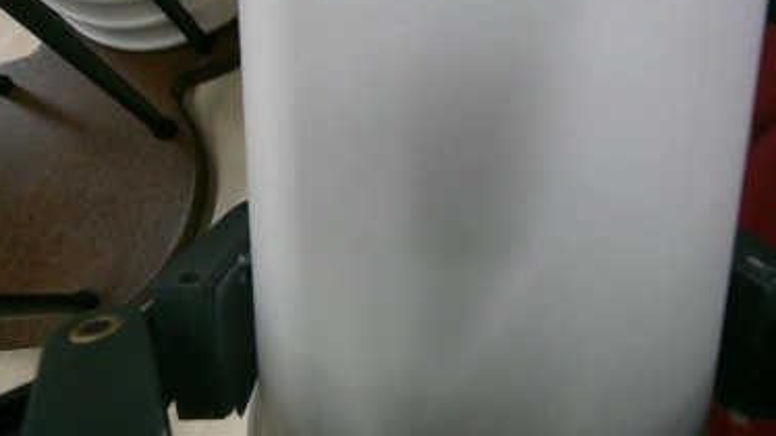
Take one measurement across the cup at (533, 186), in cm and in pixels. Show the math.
Real span ≈ 6.7 cm
Opposite edges: (250, 186), (739, 186)
Apparent span = 739 − 250 = 489 px
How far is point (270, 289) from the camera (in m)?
0.063
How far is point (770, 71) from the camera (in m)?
0.271
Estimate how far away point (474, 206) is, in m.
0.053
